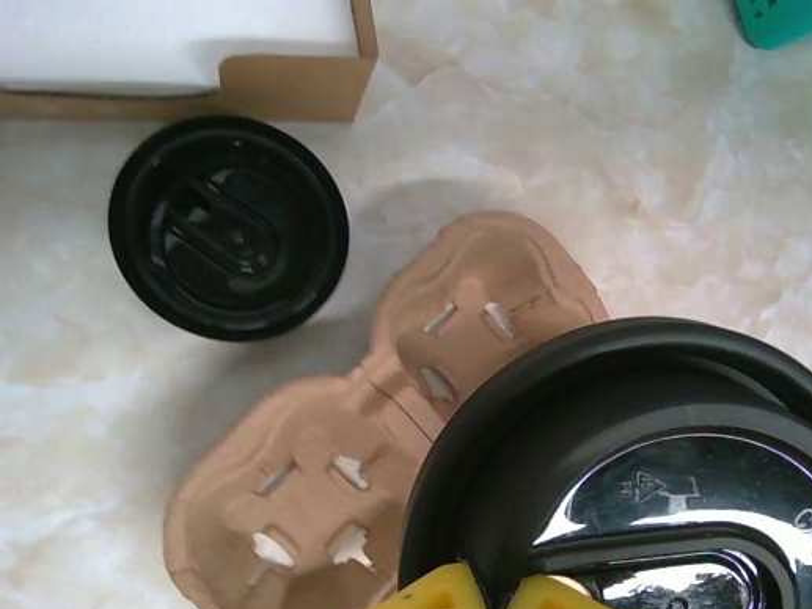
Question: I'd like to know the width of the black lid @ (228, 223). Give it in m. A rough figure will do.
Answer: ~0.09 m

